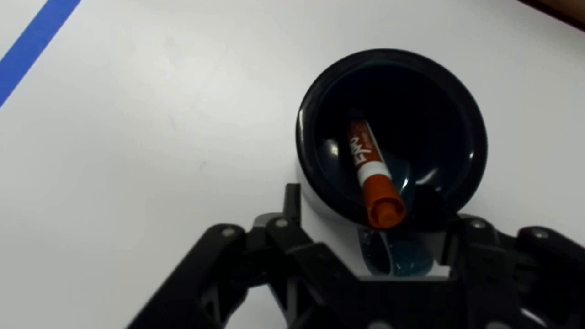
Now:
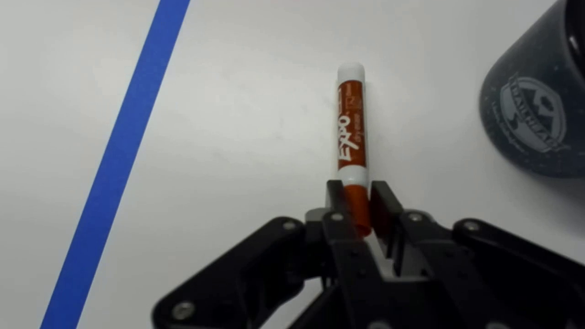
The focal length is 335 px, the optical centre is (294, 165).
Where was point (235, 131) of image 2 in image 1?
[87, 124]
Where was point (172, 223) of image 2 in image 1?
[5, 189]
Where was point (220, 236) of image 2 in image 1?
[45, 211]
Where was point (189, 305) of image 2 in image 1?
on the gripper
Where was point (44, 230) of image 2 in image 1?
out of view
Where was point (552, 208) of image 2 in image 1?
hidden
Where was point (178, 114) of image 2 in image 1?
[41, 95]
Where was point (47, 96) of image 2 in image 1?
out of view
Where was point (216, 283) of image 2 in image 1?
on the gripper
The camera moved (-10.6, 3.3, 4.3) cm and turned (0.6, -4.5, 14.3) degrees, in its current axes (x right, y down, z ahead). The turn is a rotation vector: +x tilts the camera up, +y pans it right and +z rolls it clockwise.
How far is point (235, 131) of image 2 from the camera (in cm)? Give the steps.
Same point in image 1: (87, 124)
Lens distortion: small
Without the rotation = (87, 124) rotated by (-0.6, 4.5, -14.3) degrees = (119, 176)
Parallax in x = 119 − 235 = -116 px
Pixels from centre = 119 − 294 = -175 px
Depth = (focal length × move right − pixels from centre × move ahead) ÷ parallax = (335 × (-10.6) − (-175) × 4.3) ÷ (-116) = (-3551 − (-752.5)) ÷ (-116) = -2798.5 ÷ (-116) = 24.1 cm
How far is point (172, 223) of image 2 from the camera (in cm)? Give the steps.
Same point in image 1: (5, 189)
Lens distortion: small
Without the rotation = (5, 189) rotated by (-0.6, 4.5, -14.3) degrees = (61, 254)
Parallax in x = 61 − 172 = -111 px
Pixels from centre = 61 − 294 = -233 px
Depth = (focal length × move right − pixels from centre × move ahead) ÷ parallax = (335 × (-10.6) − (-233) × 4.3) ÷ (-111) = (-3551 − (-1001.9)) ÷ (-111) = -2549.1 ÷ (-111) = 23.0 cm
